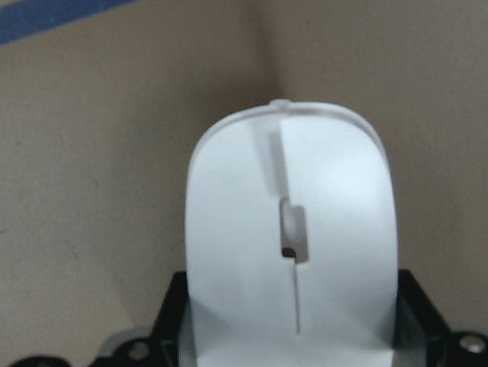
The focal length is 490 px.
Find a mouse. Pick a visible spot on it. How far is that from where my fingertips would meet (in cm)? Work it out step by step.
Where the fingertips would meet: at (291, 298), depth ≈ 16.0 cm
Mouse: at (292, 237), depth ≈ 13.1 cm
Forward = object depth - fingertip depth = 13.1 - 16.0 = -2.9 cm
Right of the fingertips ≈ -0.2 cm
Down from the fingertips ≈ -2.7 cm
Straight-line distance = sqrt(forward^2 + right^2 + down^2) = sqrt((-2.9)^2 + (-0.2)^2 + (-2.7)^2) = 4.0 cm
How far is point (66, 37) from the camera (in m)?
0.144
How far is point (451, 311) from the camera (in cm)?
18.5
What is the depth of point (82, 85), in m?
0.149
